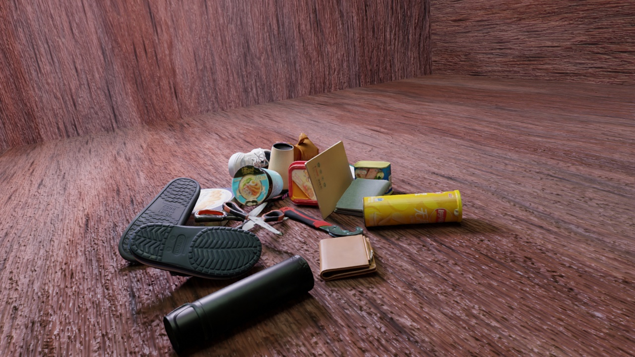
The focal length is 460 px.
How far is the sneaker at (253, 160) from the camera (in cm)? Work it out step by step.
Edge pixels: (227, 166), (270, 154)
Actual size across the line of sight ~ 14.6 cm
Apparent size = sqrt((270 - 227)**2 + (166 - 154)**2) = 45 px
Depth = focal length * actual size / apparent size = 460 * 14.6 / 45 = 149.2 cm
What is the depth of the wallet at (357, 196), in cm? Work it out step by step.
Edge pixels: (334, 211), (390, 182)
Actual size across the line of sight ~ 15.9 cm
Apparent size = sqrt((390 - 334)**2 + (211 - 182)**2) = 63 px
Depth = focal length * actual size / apparent size = 460 * 15.9 / 63 = 116.1 cm
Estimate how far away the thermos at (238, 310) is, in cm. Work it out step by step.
Edge pixels: (167, 335), (310, 268)
Actual size across the line of sight ~ 26.0 cm
Apparent size = sqrt((310 - 167)**2 + (335 - 268)**2) = 158 px
Depth = focal length * actual size / apparent size = 460 * 26.0 / 158 = 75.7 cm
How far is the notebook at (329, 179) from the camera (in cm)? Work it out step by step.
Edge pixels: (341, 140), (323, 218)
Actual size across the line of sight ~ 20.4 cm
Apparent size = sqrt((341 - 323)**2 + (218 - 140)**2) = 80 px
Depth = focal length * actual size / apparent size = 460 * 20.4 / 80 = 117.3 cm
